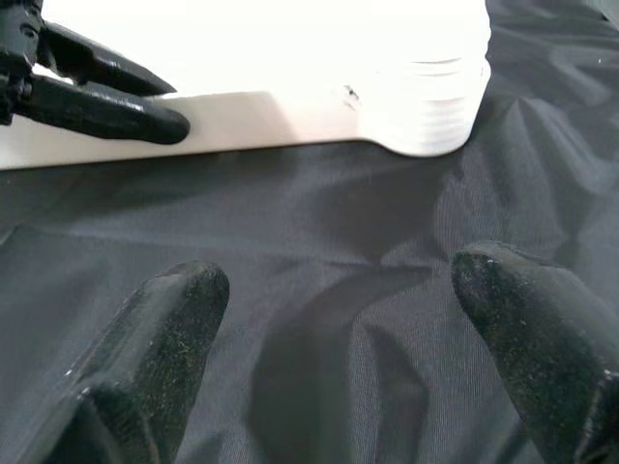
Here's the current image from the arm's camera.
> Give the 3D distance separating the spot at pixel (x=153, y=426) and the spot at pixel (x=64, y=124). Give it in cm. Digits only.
16.8
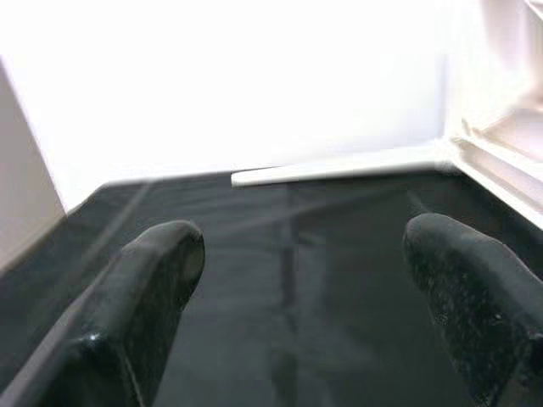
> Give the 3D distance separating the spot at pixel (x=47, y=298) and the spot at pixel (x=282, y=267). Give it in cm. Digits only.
28.8
